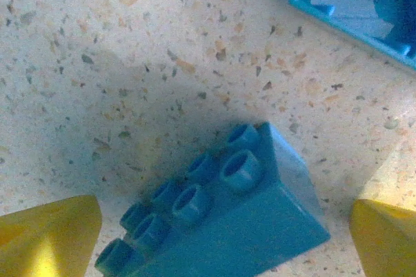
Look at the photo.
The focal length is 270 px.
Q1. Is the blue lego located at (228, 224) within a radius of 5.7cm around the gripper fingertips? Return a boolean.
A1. True

